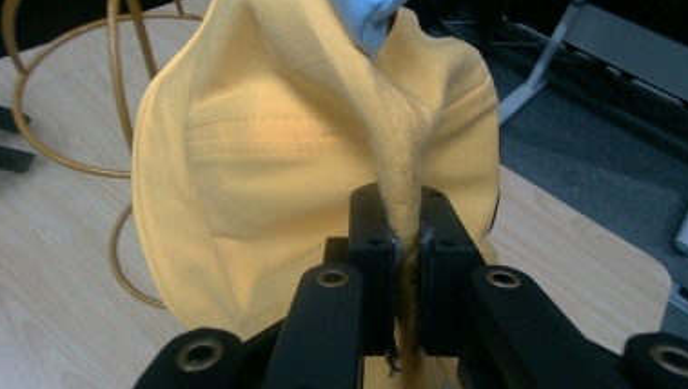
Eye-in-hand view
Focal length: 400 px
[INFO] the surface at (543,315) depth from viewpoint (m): 0.06
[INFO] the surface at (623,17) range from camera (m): 1.31
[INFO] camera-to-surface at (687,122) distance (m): 1.63
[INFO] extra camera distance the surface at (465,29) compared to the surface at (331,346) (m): 1.82
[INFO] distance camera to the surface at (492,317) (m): 0.06
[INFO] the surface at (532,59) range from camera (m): 1.80
